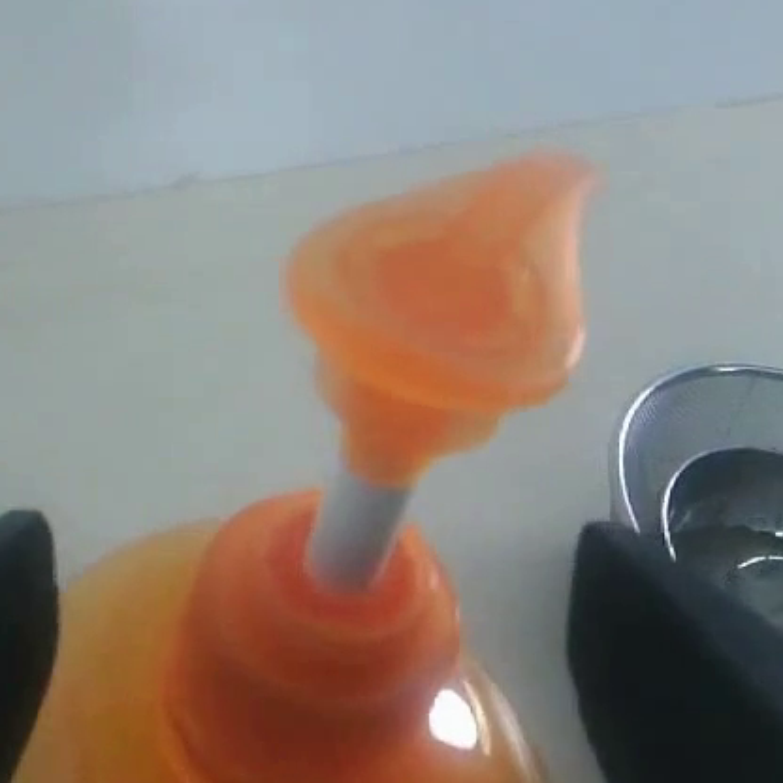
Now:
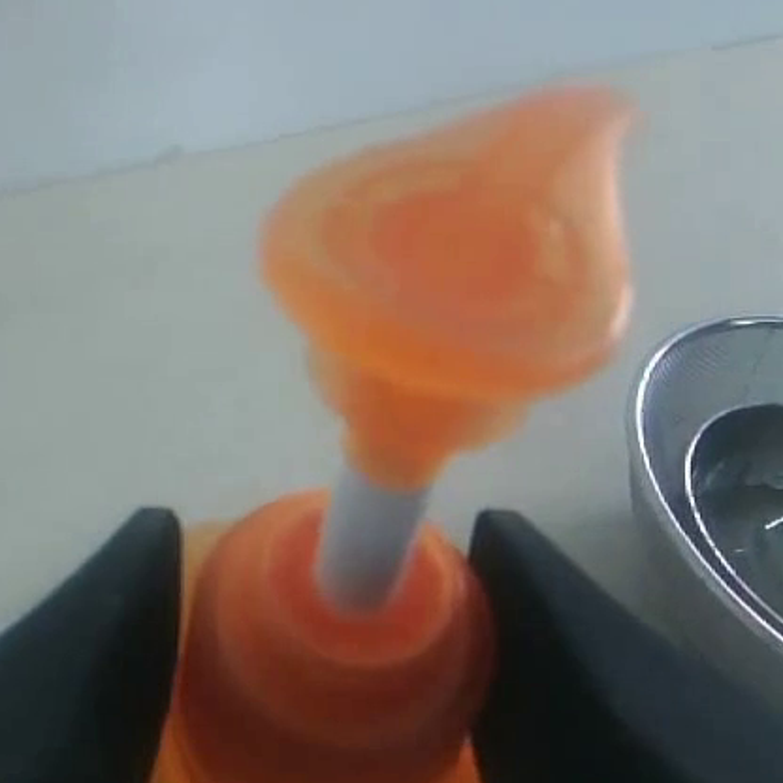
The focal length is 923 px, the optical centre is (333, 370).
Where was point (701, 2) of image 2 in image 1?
[702, 61]
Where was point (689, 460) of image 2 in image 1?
[668, 497]
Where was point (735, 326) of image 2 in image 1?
[718, 372]
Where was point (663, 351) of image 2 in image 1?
[648, 391]
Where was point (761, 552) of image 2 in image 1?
[733, 587]
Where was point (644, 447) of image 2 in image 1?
[625, 482]
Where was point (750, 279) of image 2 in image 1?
[737, 329]
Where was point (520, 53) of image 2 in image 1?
[525, 101]
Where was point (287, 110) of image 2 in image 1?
[298, 144]
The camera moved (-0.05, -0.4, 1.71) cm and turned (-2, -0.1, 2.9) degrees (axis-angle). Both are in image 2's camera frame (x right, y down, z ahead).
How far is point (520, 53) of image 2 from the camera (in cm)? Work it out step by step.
In image 1: (525, 101)
Lens distortion: small
Corrected for the turn = (525, 101) rotated by (2, 0.1, -2.9) degrees = (514, 56)
Disparity in x = 514 − 520 = -6 px, too small to triangulate
Depth ≈ 72.0 cm
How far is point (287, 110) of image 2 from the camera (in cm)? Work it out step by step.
In image 1: (298, 144)
Lens distortion: small
Corrected for the turn = (298, 144) rotated by (2, 0.1, -2.9) degrees = (287, 112)
Disparity in y = 112 − 110 = 2 px, too small to triangulate
Depth ≈ 63.3 cm
